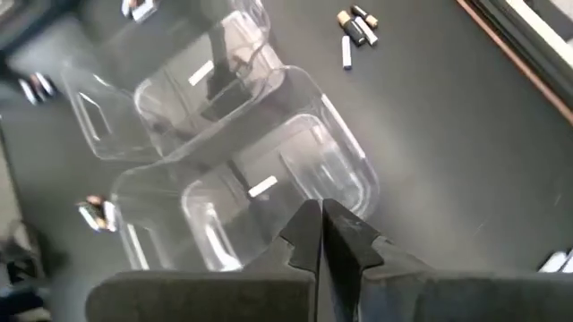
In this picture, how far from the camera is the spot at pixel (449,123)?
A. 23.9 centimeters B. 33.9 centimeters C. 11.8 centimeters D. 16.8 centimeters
B
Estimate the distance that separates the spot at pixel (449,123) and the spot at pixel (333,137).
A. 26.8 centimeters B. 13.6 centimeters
B
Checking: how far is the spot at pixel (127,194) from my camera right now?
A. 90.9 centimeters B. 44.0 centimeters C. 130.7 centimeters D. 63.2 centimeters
B
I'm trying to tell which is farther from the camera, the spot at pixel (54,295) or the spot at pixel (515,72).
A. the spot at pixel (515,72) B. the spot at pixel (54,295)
B
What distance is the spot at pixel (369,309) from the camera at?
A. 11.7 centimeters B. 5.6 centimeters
B
